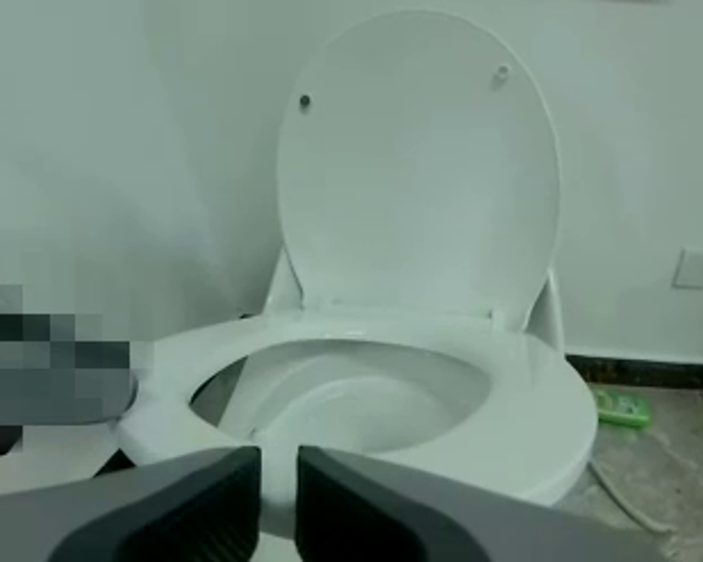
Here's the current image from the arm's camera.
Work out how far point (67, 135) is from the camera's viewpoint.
55.5cm.
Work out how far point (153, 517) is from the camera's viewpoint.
5.6cm.
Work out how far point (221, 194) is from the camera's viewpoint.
91.5cm.
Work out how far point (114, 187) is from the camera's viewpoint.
68.6cm.
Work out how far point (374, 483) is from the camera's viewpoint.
8.3cm.
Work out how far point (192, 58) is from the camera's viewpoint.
71.9cm.
